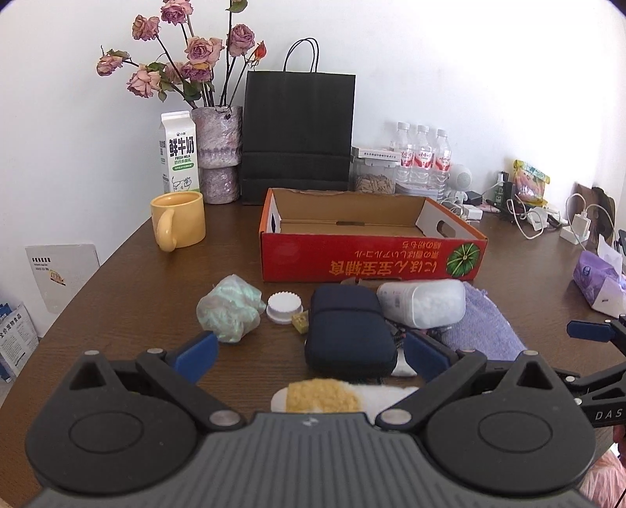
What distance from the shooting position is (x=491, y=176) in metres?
0.822

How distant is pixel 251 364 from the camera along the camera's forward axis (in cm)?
25.7

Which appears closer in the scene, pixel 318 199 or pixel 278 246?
pixel 278 246

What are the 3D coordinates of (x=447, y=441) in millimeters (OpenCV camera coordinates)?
(28, 38, 47)

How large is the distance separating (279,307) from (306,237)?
92mm

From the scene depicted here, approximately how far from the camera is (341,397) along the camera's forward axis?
0.163 meters

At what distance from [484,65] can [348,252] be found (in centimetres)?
84.0

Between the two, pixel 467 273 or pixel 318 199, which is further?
pixel 318 199

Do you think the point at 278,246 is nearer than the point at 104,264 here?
Yes

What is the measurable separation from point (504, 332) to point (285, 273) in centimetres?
27.7

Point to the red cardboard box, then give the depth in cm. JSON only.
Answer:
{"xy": [372, 258], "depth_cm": 37.3}

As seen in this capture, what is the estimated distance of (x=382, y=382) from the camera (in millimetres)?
236

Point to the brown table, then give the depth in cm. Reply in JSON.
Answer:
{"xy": [129, 289], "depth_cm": 34.5}

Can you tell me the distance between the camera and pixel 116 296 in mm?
327

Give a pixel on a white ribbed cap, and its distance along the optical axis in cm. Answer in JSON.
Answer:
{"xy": [284, 307], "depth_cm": 31.1}

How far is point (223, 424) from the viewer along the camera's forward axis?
0.056 meters

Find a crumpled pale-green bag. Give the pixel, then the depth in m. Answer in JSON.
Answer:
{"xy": [231, 313], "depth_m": 0.257}

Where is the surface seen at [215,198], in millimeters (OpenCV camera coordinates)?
(-236, -154, 680)

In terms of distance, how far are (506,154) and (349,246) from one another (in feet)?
2.719

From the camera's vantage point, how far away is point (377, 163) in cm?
64.9

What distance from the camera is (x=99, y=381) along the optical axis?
0.232ft

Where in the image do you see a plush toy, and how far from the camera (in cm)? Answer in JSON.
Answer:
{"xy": [333, 395], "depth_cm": 16.3}

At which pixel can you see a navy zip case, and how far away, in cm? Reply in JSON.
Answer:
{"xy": [348, 332], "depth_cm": 23.2}
